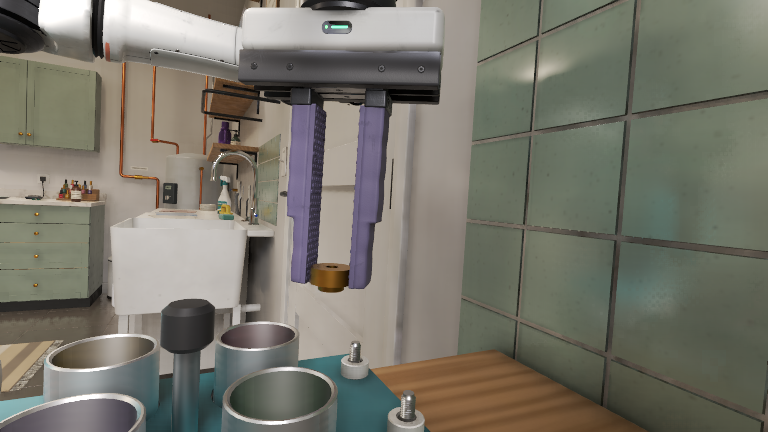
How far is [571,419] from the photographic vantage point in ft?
0.960

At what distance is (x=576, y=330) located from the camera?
0.347 meters

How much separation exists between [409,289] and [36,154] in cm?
408.8

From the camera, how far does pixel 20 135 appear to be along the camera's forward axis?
10.054 ft

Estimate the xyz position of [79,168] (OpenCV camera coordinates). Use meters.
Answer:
(-2.738, -0.427, 3.413)

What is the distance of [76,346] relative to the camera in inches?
8.42

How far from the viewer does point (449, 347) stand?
0.522m

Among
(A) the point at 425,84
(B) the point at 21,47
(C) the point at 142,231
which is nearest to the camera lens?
(A) the point at 425,84

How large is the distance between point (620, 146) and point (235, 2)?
3646 millimetres

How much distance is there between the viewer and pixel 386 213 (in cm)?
71.1

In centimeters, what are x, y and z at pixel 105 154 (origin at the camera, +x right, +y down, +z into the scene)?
(-256.2, -56.6, 349.1)

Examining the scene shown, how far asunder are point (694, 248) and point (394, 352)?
1.528 ft

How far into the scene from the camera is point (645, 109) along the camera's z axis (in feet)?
0.984

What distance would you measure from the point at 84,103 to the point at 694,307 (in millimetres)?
4193

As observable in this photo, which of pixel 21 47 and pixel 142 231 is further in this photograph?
pixel 142 231

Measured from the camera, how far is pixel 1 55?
3.138 metres

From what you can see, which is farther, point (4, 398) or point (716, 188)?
point (4, 398)

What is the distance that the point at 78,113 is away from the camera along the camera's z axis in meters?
3.225

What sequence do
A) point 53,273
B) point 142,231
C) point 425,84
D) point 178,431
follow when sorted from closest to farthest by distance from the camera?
point 178,431, point 425,84, point 142,231, point 53,273

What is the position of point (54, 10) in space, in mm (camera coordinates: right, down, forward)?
(-325, -202, 374)

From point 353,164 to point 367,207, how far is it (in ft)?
2.088

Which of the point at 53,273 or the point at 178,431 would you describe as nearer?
the point at 178,431

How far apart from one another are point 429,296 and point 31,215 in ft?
11.710
